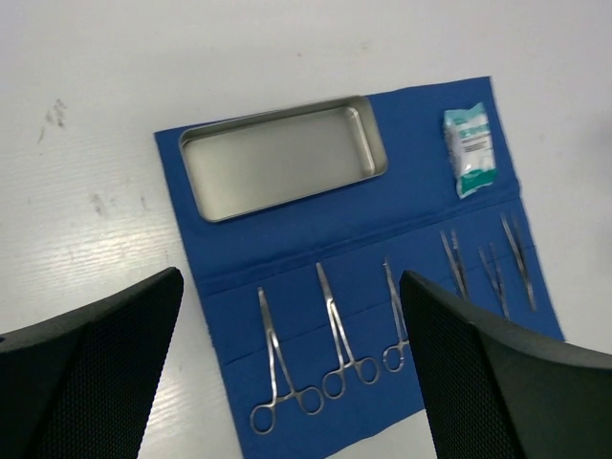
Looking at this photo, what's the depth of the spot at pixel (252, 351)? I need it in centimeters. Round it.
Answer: 37
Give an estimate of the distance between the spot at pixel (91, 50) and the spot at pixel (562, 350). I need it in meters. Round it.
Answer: 0.42
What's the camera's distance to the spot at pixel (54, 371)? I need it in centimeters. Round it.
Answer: 7
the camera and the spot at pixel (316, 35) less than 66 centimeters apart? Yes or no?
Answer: yes
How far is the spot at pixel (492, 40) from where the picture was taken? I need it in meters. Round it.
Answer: 0.49
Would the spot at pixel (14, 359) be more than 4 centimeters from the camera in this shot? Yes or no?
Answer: yes
